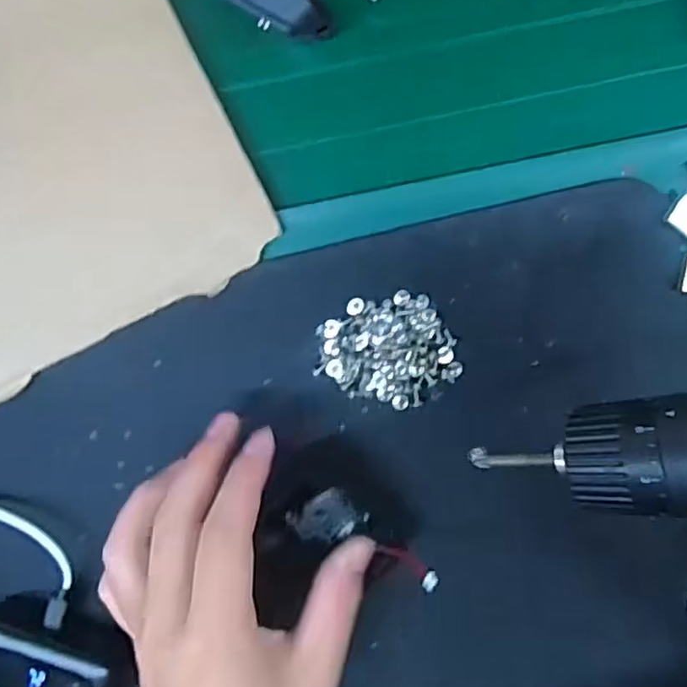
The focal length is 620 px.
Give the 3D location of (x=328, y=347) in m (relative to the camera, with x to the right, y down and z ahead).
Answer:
(-0.006, 0.000, 0.310)

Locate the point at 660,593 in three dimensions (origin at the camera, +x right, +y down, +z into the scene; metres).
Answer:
(0.166, 0.127, 0.323)

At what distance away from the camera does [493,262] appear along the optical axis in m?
0.300

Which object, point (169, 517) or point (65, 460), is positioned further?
point (65, 460)

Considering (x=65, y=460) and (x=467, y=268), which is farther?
(x=65, y=460)

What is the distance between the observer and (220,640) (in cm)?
25.0

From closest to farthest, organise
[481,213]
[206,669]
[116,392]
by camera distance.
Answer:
[206,669] < [481,213] < [116,392]

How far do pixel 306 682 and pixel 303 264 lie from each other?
0.589ft

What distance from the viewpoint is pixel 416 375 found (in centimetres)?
30.8

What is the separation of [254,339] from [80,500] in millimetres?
123

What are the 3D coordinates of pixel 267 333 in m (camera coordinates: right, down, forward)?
(-0.036, -0.007, 0.314)

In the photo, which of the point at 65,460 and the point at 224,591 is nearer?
the point at 224,591

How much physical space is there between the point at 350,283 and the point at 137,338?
0.358ft

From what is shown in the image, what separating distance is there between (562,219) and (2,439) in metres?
0.299

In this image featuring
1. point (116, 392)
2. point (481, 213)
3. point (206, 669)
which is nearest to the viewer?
point (206, 669)

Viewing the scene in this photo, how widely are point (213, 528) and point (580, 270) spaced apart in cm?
20.4

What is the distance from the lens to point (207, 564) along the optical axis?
0.839ft

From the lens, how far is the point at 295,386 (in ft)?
1.038

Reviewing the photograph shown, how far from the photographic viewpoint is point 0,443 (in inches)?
13.13

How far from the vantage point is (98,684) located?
1.067ft

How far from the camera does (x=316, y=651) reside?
10.58 inches

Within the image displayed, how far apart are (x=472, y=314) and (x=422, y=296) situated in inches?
1.03

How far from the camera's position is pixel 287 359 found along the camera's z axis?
31.5 cm
